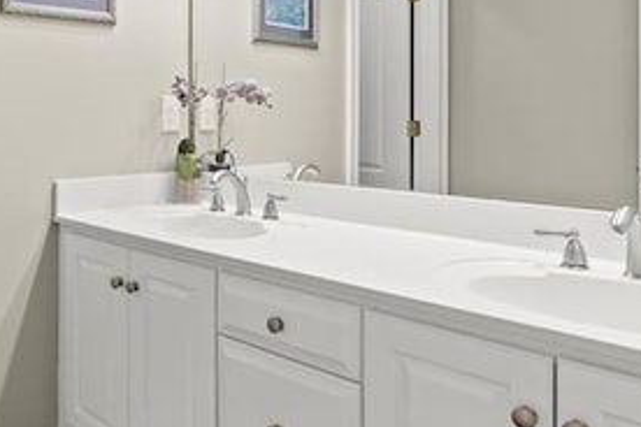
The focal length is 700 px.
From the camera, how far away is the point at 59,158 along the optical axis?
1955mm

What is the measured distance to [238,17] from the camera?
2224 mm

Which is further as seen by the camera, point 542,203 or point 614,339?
point 542,203

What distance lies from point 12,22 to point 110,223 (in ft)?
2.06

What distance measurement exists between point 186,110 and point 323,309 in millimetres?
1159

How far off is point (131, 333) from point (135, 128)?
2.29 ft

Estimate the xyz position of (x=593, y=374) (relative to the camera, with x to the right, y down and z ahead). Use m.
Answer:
(0.36, 0.21, 1.14)

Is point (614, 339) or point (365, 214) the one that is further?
point (365, 214)

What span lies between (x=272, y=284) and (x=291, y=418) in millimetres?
257

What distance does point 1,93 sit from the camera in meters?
1.77

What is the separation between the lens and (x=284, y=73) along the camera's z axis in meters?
2.22

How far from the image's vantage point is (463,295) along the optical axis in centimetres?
132

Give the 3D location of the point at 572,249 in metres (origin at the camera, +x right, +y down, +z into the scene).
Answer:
(0.48, 0.06, 1.60)

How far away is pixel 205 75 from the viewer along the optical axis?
229 cm

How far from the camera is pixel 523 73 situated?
5.71 ft

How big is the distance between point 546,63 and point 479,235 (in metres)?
0.43

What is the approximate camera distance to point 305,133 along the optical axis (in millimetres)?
2204

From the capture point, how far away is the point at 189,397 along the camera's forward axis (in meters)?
1.66

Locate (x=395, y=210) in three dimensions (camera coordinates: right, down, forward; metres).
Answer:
(0.18, -0.02, 1.99)

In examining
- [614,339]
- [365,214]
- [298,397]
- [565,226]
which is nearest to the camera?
[614,339]

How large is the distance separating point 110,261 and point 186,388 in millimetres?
394

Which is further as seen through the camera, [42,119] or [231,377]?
[42,119]

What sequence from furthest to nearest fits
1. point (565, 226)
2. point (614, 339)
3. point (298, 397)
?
point (565, 226), point (298, 397), point (614, 339)
